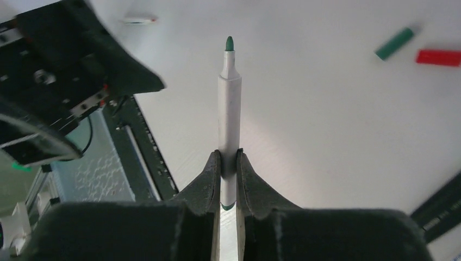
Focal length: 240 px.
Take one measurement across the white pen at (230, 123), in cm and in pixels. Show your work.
Actual span ~ 1.2 cm
Endpoints: (218, 123), (240, 123)
Span in pixels = 240 - 218 = 22 px
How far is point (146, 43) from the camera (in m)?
0.445
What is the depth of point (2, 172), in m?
1.750
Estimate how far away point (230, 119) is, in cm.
12.7
